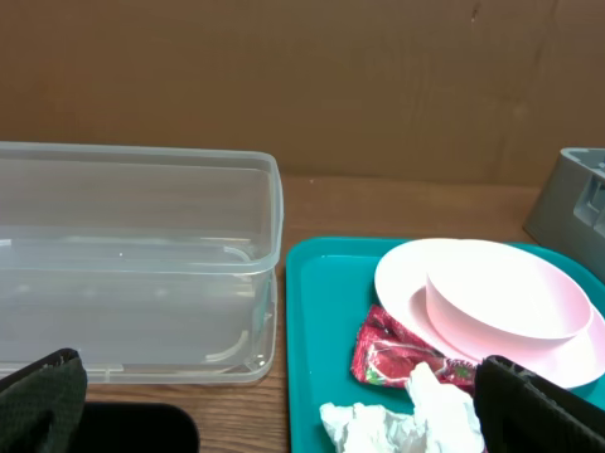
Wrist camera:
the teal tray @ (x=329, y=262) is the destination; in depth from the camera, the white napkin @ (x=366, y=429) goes farther
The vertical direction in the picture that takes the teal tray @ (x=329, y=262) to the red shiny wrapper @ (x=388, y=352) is down.
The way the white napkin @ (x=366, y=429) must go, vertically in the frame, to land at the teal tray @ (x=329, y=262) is up.
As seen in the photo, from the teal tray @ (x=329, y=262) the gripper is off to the left.
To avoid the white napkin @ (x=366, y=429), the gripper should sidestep left.
